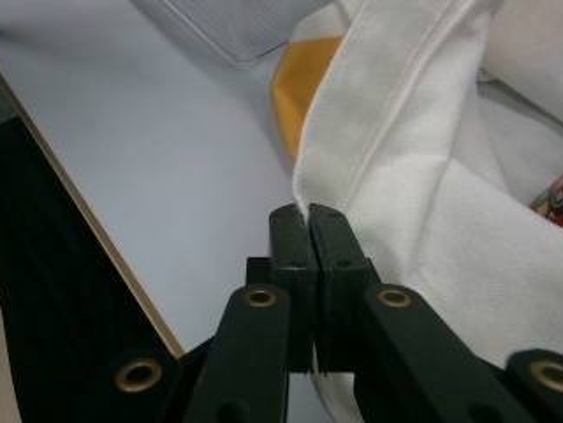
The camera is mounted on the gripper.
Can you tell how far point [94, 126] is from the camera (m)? About 0.217 m from the camera.
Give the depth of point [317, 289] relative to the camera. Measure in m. I'd estimate 0.083 m.
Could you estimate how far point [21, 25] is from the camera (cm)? Close to 26.1 cm.
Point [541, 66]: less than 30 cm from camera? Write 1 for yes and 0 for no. 1
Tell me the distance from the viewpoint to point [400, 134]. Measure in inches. That's 6.1 in.
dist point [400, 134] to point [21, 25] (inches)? About 10.7 in, straight-line.
